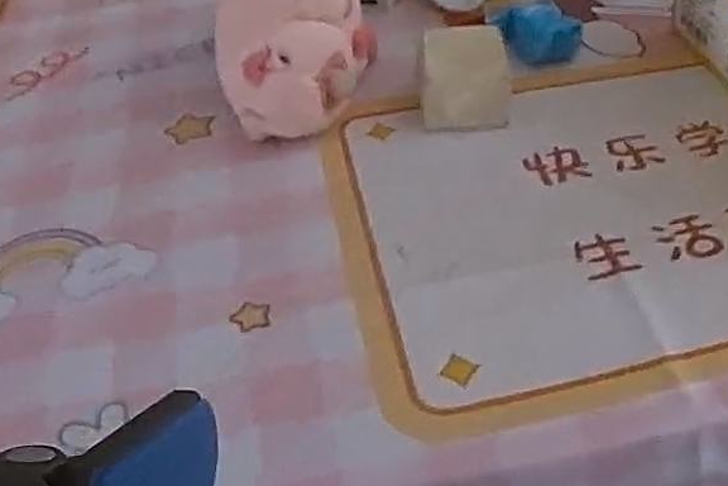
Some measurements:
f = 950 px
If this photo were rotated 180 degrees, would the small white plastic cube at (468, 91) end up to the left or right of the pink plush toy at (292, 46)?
left
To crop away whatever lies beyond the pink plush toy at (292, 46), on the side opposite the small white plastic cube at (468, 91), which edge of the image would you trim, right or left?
left
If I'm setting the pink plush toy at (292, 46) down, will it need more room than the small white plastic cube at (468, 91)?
yes
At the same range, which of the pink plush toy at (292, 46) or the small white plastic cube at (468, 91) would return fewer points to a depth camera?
the small white plastic cube
